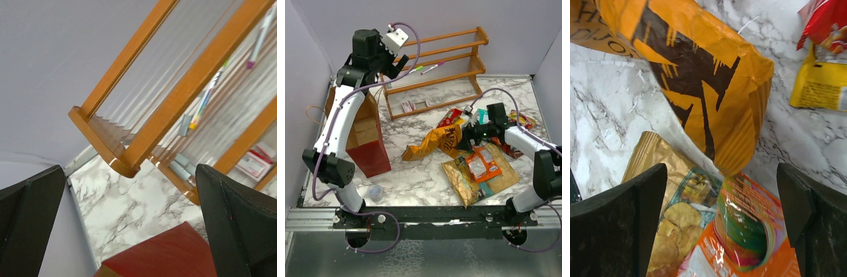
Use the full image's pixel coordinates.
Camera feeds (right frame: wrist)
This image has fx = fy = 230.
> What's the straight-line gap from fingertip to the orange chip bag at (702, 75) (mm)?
68 mm
